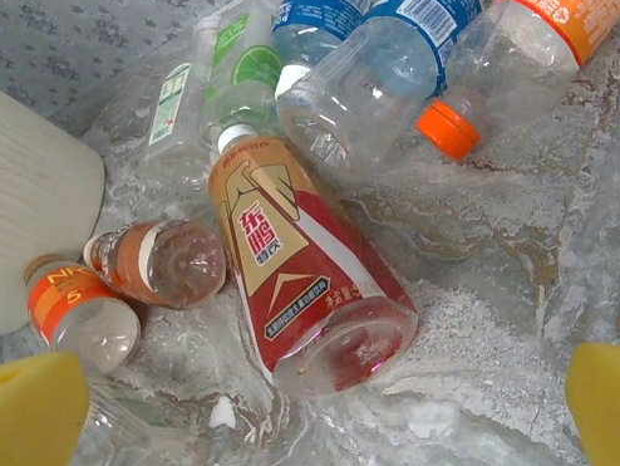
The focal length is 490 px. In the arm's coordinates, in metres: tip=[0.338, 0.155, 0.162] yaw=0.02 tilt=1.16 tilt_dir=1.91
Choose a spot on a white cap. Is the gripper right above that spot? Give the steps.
White cap: at (290, 69)
Spot straight below the gripper: (547, 449)
Offset right in the image ~ -0.088 m
Offset up in the image ~ 0.225 m
Image right, in the arm's axes = (cos(yaw), sin(yaw)) = (cos(0.02), sin(0.02)) = (1.000, 0.020)
Image up, in the arm's axes = (-sin(yaw), cos(yaw)) = (-0.020, 1.000)
Move = offset right * image right + offset up * image up = -0.088 * (1.000, 0.020) + 0.225 * (-0.020, 1.000) = (-0.092, 0.223) m
Target = tip + move = (0.338, 0.155) + (-0.092, 0.223) = (0.246, 0.378) m
Distance to move = sqrt((-0.092)**2 + 0.223**2) = 0.241 m
Lined up (within 0.02 m)? 0.241 >= 0.02, so no
